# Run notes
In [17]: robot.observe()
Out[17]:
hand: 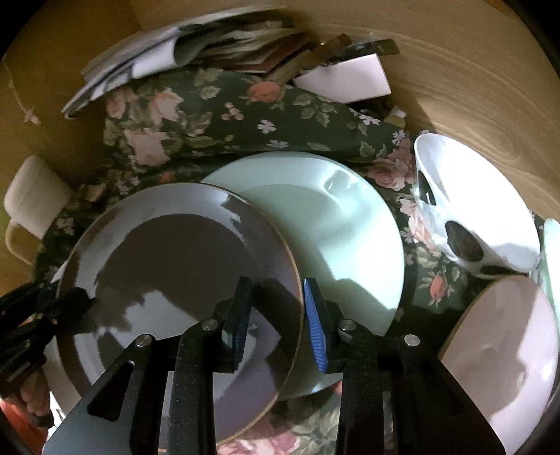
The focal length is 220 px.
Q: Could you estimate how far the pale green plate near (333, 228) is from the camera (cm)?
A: 15.0cm
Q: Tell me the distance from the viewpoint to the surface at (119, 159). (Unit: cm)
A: 20.0cm
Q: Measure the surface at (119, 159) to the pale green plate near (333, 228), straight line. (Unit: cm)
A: 24.8cm
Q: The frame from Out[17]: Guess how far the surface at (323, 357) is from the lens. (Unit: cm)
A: 6.6cm
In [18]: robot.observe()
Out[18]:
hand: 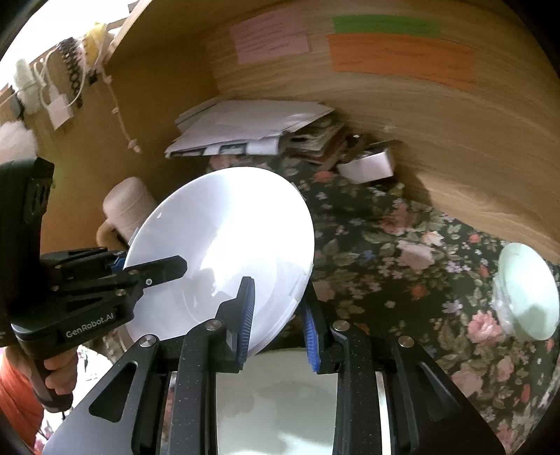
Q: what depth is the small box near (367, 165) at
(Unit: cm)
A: 24.7cm
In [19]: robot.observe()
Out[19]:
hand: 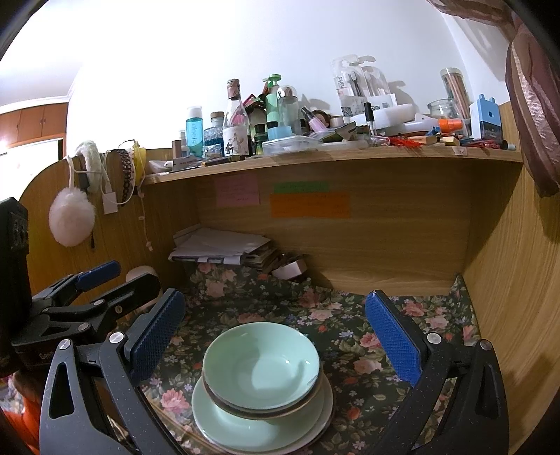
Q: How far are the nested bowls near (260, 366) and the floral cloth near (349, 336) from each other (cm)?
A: 20.0cm
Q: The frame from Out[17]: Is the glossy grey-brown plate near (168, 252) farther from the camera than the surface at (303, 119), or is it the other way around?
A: the glossy grey-brown plate near (168, 252)
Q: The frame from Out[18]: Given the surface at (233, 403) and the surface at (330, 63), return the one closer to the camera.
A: the surface at (233, 403)
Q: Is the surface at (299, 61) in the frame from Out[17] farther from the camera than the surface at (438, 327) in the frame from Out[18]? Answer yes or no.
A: no
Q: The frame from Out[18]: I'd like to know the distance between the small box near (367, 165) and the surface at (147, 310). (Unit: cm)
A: 28.1cm
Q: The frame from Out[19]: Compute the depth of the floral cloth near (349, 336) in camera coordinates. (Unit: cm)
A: 37.4cm
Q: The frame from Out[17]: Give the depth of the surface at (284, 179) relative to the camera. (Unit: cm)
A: 16.7cm
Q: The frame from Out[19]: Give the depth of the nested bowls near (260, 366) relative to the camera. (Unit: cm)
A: 26.7cm
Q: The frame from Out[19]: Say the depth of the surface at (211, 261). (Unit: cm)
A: 48.6cm
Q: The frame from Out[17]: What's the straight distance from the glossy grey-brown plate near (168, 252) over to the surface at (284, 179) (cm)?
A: 10.5cm
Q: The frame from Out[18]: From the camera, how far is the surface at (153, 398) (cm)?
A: 4.5cm
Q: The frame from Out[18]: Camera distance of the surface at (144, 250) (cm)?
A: 15.5cm
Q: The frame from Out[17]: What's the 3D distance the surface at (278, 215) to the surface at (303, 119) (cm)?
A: 7.3cm
